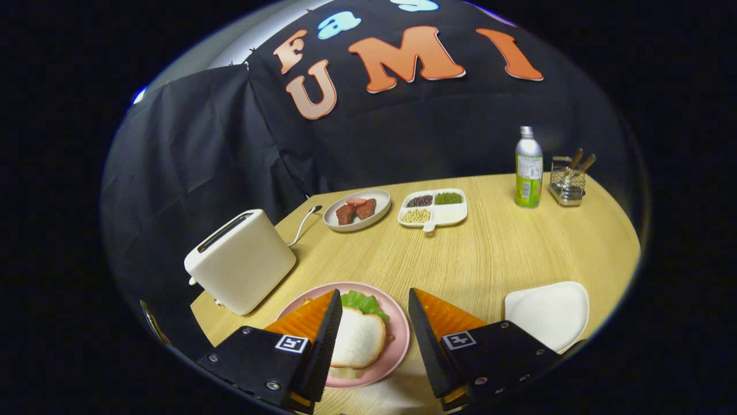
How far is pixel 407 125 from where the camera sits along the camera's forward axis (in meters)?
0.62

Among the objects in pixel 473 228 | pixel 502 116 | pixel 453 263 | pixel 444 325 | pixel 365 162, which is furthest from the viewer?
pixel 365 162

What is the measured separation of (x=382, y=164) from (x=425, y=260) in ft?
1.96

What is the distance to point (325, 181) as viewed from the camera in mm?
1082

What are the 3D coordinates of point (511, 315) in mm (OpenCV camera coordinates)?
(167, 141, 152)

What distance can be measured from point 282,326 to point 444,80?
0.73m

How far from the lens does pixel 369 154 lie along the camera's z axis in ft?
2.61

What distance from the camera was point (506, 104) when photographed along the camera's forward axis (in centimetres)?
38.4

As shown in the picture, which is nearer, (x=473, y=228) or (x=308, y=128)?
(x=473, y=228)

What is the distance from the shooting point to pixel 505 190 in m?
0.41

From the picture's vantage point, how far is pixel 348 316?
0.21m

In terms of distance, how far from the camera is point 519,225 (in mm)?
295

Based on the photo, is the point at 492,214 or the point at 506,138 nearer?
the point at 492,214

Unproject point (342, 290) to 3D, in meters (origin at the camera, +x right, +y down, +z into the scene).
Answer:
(-0.051, 0.138, 0.276)

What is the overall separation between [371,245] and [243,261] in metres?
0.27

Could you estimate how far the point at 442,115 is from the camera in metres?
0.53

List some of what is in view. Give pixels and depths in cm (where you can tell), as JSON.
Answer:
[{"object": "bread slice", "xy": [358, 340], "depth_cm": 17.4}, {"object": "pink plate", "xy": [397, 337], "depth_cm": 17.8}, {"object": "green bottle", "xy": [528, 170], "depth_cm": 26.1}, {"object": "cream toaster", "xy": [239, 259], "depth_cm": 27.3}, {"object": "white tray", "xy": [550, 314]}]

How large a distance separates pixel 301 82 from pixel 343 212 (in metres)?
0.81
